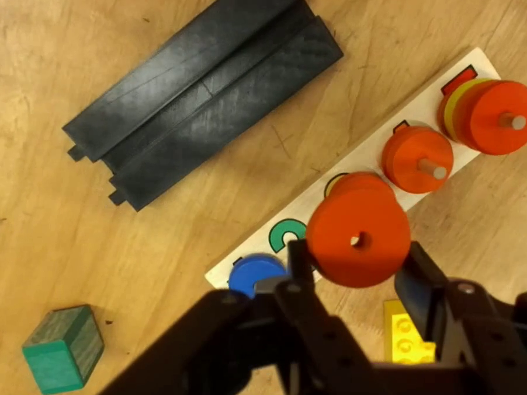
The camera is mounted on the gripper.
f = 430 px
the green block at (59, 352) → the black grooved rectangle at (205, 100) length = 170 millimeters
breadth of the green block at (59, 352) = 46 millimeters
